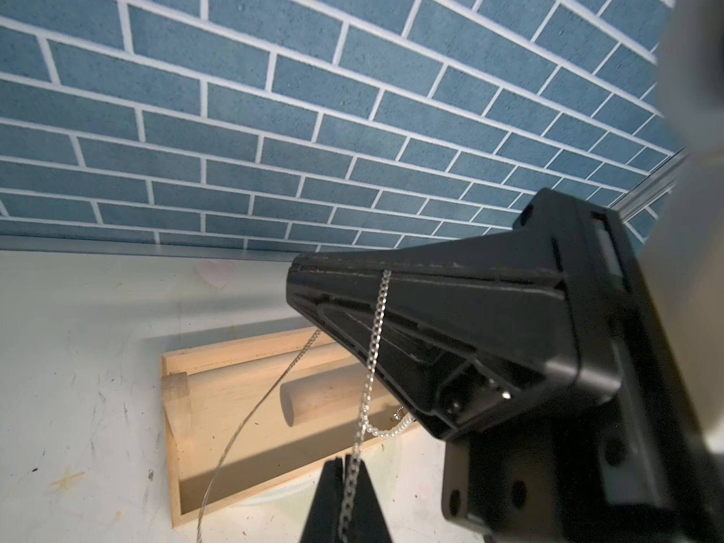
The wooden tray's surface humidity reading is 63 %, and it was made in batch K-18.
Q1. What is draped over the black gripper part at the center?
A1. It is a thin metal chain.

Q2. Is distance camera to the point at (220, 422) smaller than 74 cm? (yes/no)
A2. yes

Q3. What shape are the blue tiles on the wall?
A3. The blue tiles are rectangular.

Q4. Give the 3D distance separating the point at (220, 422) and the spot at (324, 119).
A4. around 33.9 cm

Q5. Determine whether the spot at (388, 105) is located at a distance greater than 20 cm from the camera. (yes/no)
A5. yes

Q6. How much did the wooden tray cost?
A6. I can't tell the tray's price from the photo.

Q7. The spot at (173, 34) — depth?
A7. around 25.1 cm

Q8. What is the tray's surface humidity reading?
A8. 63 %

